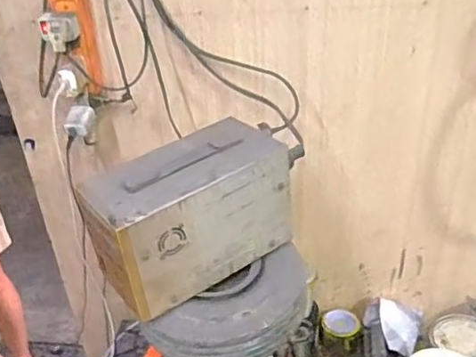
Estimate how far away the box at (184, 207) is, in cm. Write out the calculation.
Opposite edges: (96, 257), (290, 166)
Actual size ≈ 28.4 cm
Size in the image = √((290 − 96)² + (257 − 166)²) = 214 px
Focal length ≈ 550 px
Depth = focal length × actual size / size in the image = 550 × 28.4 / 214 = 73.0 cm
